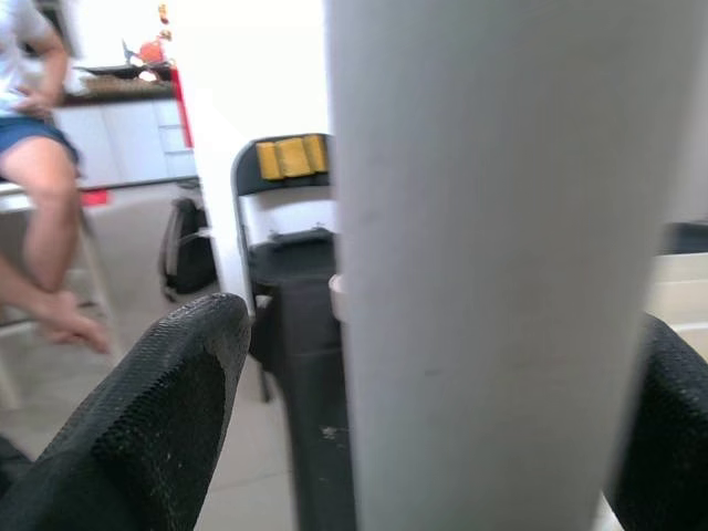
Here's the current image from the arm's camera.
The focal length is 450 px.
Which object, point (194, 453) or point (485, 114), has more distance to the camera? point (194, 453)
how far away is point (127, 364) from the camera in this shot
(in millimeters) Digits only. 67
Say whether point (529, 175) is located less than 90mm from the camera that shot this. yes
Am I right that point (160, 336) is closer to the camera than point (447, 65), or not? no
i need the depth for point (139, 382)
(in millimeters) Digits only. 63
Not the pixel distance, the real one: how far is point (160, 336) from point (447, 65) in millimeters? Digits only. 59
